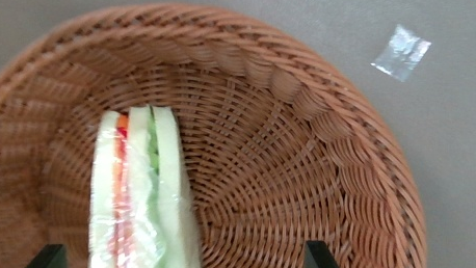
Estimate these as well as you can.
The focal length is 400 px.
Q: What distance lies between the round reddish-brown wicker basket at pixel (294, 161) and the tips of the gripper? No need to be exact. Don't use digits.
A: five inches
